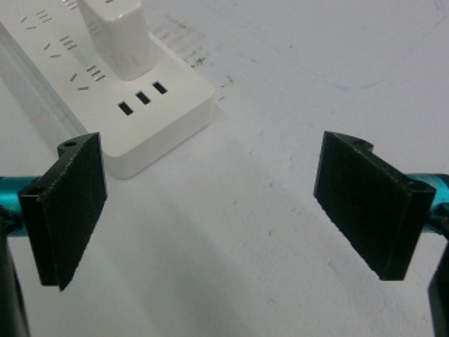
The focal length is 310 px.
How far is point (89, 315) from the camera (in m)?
0.167
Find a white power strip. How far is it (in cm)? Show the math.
Location: (146, 111)
Endpoints: (56, 95), (144, 24)
Size in pixels = sqrt((144 - 56)^2 + (95 - 24)^2) = 113 px
Real size: about 7.6 cm
Distance = focal length * real size / size in pixels = 310 * 7.6 / 113 = 20.8 cm
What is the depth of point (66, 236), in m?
0.082
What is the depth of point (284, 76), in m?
0.250
